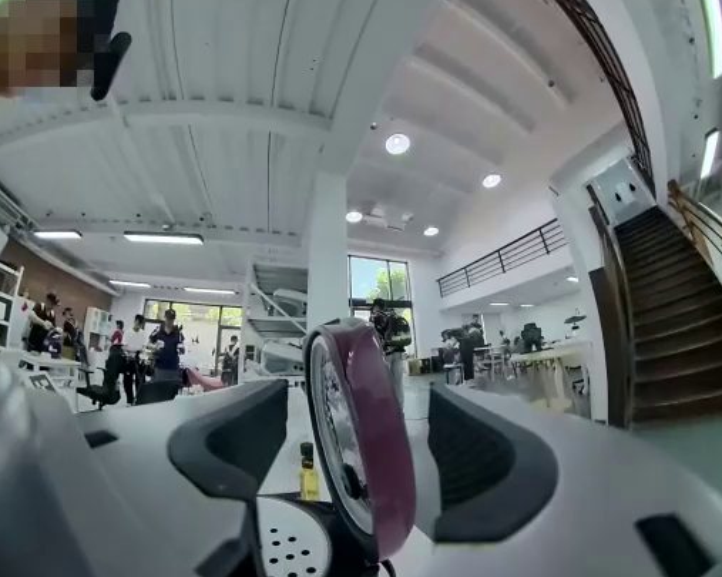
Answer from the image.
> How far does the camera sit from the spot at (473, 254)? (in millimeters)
7124 millimeters
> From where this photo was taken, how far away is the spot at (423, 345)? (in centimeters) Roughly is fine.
767 centimeters
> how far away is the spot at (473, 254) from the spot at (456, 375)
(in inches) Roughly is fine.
177 inches
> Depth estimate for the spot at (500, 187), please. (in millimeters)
5954 millimeters
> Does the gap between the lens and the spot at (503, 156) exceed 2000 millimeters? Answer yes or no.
yes
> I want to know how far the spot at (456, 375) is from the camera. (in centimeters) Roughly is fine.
455 centimeters
